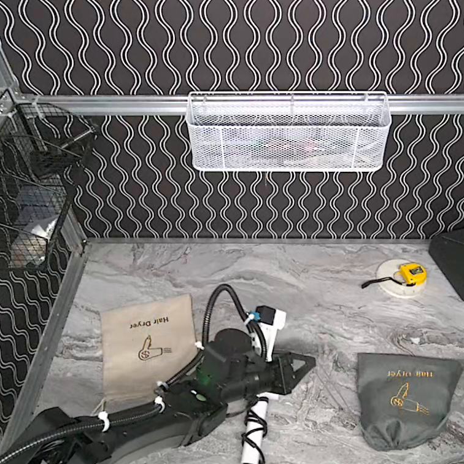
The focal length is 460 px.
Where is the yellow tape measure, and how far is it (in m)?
(414, 274), 1.128 m
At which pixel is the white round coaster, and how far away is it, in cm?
(390, 268), 116.8 cm
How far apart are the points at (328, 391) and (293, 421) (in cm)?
10.4
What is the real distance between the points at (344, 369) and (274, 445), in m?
0.23
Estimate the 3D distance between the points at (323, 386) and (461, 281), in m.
0.43
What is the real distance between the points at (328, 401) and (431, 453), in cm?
22.0
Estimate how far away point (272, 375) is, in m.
0.75
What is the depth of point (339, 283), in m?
1.15
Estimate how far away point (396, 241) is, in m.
1.28
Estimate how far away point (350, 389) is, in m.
0.96
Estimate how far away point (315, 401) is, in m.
0.95
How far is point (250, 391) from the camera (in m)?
0.73
